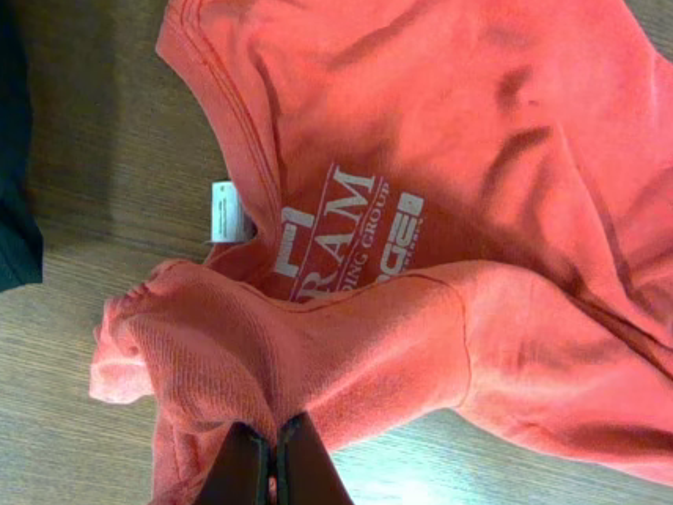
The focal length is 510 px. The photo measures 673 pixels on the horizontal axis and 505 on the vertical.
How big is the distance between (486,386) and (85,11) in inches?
11.96

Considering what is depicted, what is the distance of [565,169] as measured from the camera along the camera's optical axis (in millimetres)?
323

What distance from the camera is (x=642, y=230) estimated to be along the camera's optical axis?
352 millimetres

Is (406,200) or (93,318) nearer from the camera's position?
(93,318)

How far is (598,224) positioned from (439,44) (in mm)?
147

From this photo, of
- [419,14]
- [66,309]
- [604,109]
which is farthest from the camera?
[604,109]

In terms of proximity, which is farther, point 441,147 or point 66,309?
point 441,147

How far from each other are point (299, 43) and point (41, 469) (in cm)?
28.1

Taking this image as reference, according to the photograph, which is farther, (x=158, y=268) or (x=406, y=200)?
(x=406, y=200)

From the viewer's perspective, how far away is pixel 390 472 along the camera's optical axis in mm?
331

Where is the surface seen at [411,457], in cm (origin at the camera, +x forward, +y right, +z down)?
(33.3, 4.7, 13.0)

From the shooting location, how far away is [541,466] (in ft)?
1.180

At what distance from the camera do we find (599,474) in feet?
1.222

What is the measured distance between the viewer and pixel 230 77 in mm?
267

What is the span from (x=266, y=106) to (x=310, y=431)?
22.9 cm

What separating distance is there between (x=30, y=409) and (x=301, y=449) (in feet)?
0.865

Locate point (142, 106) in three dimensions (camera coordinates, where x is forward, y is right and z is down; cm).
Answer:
(26.7, -10.6, -8.0)

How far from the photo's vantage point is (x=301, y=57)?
28.2 centimetres

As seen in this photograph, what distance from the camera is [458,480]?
1.130 feet

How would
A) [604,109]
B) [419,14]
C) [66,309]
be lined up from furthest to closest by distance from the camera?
[604,109] > [419,14] > [66,309]

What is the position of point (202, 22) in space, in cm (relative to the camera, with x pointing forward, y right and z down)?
(25.7, -7.0, -11.9)

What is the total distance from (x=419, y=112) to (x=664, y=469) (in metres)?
0.279

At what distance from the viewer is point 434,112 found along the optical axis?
0.309 meters
